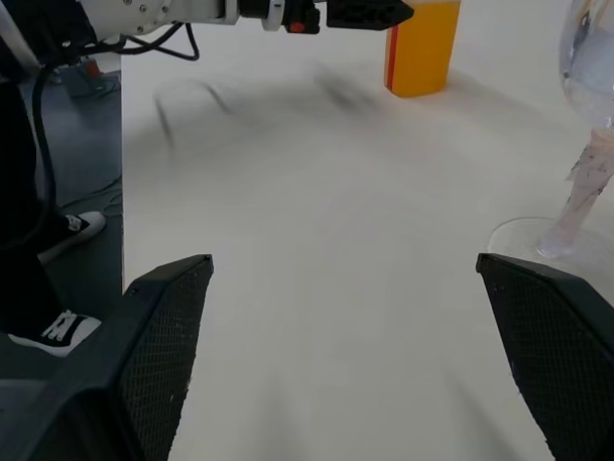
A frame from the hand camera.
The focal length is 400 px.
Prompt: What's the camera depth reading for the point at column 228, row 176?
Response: Around 30.9 centimeters.

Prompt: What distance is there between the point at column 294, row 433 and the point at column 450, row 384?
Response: Around 7.1 centimeters.

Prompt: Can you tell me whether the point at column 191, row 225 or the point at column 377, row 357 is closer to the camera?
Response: The point at column 377, row 357.

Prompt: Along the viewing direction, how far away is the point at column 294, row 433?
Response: Around 16.4 centimeters.

